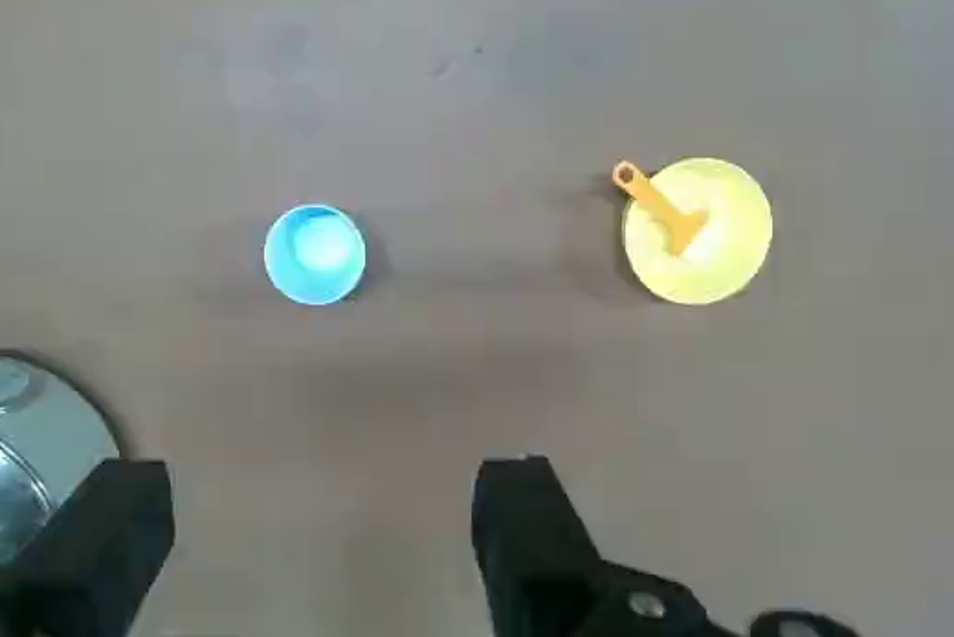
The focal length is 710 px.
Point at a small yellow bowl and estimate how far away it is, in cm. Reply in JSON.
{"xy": [725, 254], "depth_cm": 60.1}
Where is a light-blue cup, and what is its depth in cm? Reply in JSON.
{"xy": [314, 252], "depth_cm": 61.1}
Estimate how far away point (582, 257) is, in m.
0.619
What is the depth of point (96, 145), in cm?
60.9
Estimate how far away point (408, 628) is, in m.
0.677
